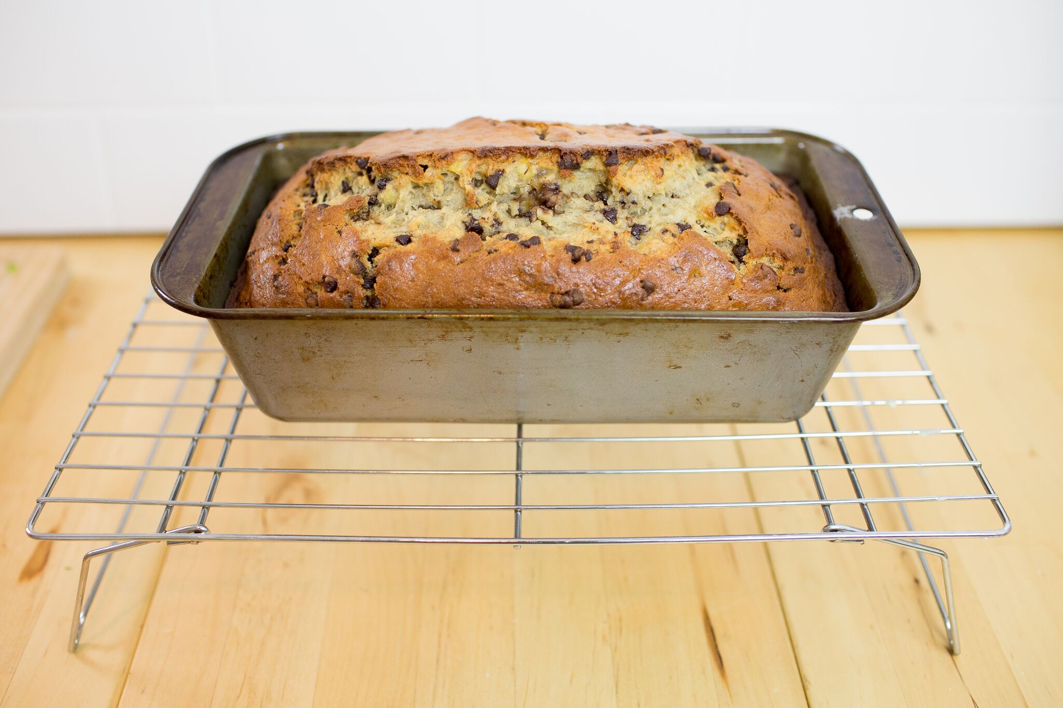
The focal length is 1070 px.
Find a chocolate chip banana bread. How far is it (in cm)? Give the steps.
Pixel: (539, 224)
Opposite edges: (258, 224), (815, 228)
Span in the image = sqrt((815 - 258)^2 + (228 - 224)^2) = 557 px
True span: about 21.0 cm
Distance = focal length * true span / span in the image = 1070 * 21.0 / 557 = 40.3 cm
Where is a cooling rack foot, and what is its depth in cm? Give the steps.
Pixel: (106, 552)
Opposite edges: (67, 643), (200, 523)
Span in the image = sqrt((200 - 67)^2 + (643 - 523)^2) = 179 px
True span: about 6.7 cm
Distance = focal length * true span / span in the image = 1070 * 6.7 / 179 = 40.1 cm
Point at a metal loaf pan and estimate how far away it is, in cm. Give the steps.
Pixel: (534, 342)
Opposite edges: (172, 305), (911, 294)
Span in the image = sqrt((911 - 172)^2 + (305 - 294)^2) = 739 px
True span: about 26.7 cm
Distance = focal length * true span / span in the image = 1070 * 26.7 / 739 = 38.7 cm
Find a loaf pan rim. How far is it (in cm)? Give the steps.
Pixel: (534, 312)
Opposite edges: (157, 259), (916, 264)
Span in the image = sqrt((916 - 157)^2 + (264 - 259)^2) = 759 px
True span: about 25.7 cm
Distance = focal length * true span / span in the image = 1070 * 25.7 / 759 = 36.2 cm
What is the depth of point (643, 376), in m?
0.383
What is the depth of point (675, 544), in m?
0.437
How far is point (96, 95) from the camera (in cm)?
57.9
